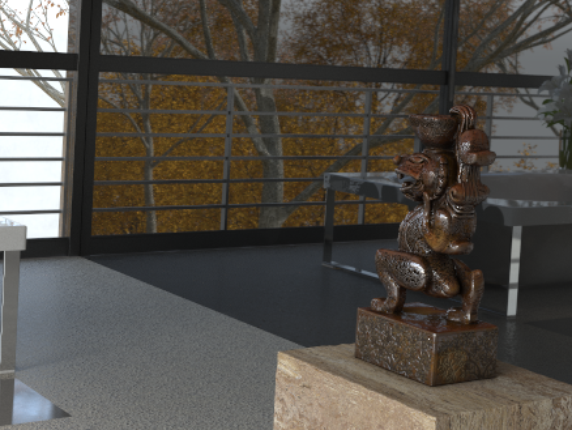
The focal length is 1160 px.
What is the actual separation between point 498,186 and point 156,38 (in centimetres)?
224

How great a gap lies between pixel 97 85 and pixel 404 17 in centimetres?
233

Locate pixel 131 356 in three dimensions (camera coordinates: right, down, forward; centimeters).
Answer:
(-57, 52, 428)

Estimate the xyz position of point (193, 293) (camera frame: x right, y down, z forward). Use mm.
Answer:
(-416, 351, 5249)

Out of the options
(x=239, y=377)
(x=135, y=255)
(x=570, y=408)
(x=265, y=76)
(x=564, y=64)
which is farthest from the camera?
(x=135, y=255)

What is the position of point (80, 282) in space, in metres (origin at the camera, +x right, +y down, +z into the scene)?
(-0.98, 0.32, 5.49)

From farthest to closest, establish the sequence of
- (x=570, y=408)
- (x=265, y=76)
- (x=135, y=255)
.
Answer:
(x=135, y=255), (x=265, y=76), (x=570, y=408)

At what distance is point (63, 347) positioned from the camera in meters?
4.33

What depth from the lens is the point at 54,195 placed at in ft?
26.4

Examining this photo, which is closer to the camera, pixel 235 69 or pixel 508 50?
pixel 508 50

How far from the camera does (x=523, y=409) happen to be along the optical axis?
1.56 m

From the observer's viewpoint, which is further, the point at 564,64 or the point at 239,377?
the point at 239,377

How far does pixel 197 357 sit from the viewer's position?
433 cm

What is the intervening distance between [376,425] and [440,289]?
218 millimetres

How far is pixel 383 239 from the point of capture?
422 centimetres

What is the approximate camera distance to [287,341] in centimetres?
467

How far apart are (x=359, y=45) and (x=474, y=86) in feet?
1.96

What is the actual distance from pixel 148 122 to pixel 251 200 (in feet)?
3.05

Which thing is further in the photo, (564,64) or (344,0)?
(344,0)

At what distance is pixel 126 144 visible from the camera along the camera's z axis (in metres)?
5.72

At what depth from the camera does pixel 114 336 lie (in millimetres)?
4539

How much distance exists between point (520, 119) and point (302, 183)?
113cm

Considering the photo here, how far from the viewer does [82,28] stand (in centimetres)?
597
